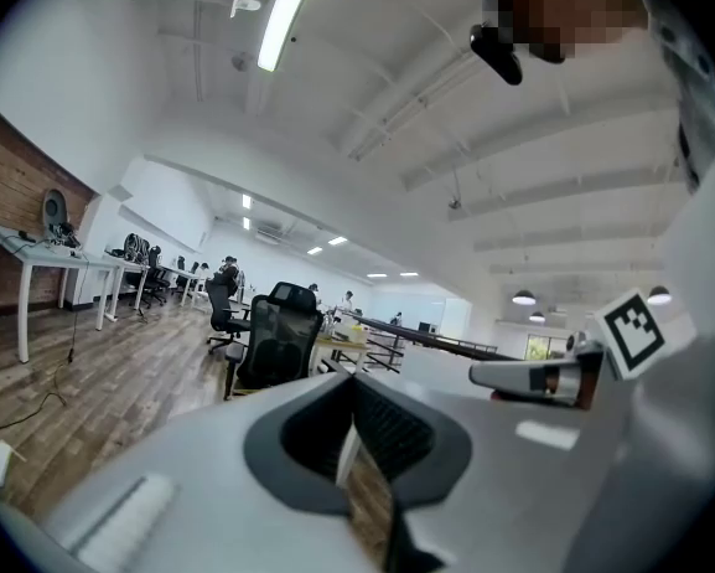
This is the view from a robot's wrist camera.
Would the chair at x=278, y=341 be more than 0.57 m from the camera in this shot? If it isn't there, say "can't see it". Yes.
